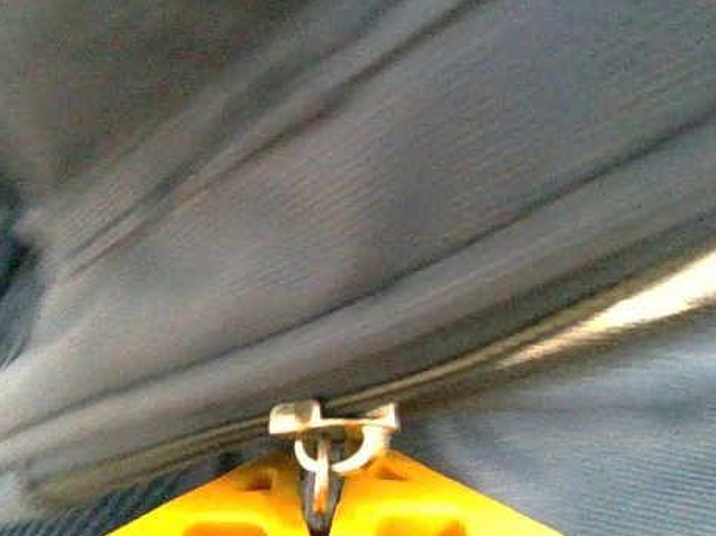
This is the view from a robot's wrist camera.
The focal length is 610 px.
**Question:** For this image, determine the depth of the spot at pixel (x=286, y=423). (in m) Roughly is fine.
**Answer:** 0.08 meters.

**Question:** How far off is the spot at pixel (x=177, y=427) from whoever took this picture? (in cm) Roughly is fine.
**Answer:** 9 centimeters.

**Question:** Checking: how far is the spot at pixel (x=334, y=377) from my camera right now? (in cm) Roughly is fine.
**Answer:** 8 centimeters.

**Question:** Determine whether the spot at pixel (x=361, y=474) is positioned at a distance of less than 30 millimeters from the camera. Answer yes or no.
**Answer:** No.

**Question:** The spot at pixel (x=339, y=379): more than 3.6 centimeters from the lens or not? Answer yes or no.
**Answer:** Yes.

